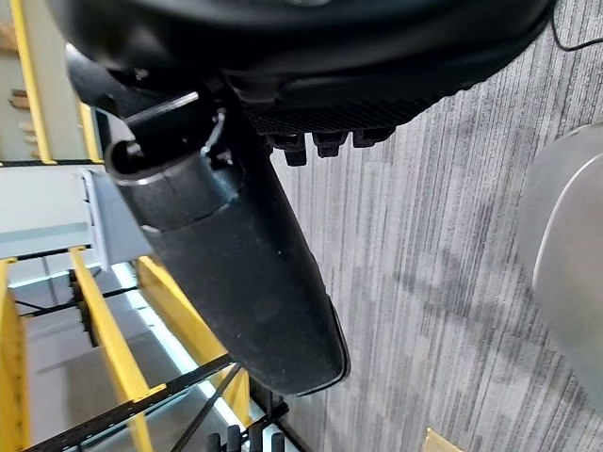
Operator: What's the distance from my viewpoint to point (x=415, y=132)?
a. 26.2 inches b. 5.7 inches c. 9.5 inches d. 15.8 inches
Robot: a.
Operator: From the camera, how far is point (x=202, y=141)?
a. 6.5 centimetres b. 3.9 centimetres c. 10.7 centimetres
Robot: a.
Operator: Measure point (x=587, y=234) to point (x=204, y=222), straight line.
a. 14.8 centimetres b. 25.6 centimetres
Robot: b.
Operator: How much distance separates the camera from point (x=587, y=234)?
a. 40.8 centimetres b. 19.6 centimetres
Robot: b.
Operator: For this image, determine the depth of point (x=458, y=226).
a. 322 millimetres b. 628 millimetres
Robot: b.
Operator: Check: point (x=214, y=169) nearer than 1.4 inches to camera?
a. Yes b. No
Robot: b.
